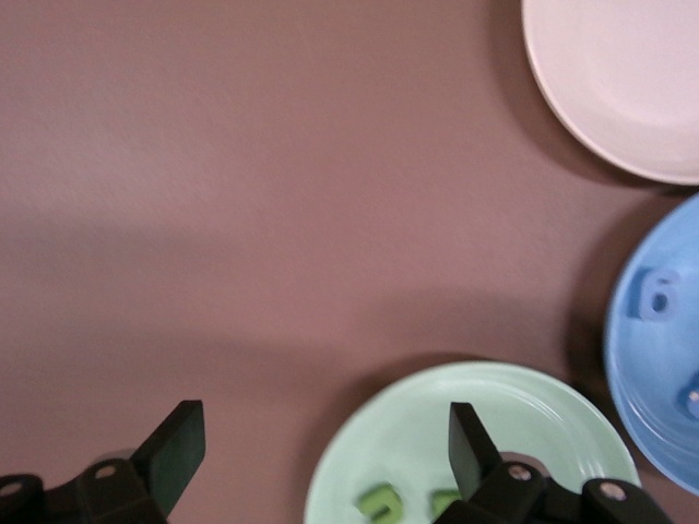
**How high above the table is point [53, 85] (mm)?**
0

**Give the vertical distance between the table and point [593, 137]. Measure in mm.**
16

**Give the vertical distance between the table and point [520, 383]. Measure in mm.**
18

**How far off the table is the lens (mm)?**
261

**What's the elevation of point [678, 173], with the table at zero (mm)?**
18

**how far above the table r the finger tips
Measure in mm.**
100

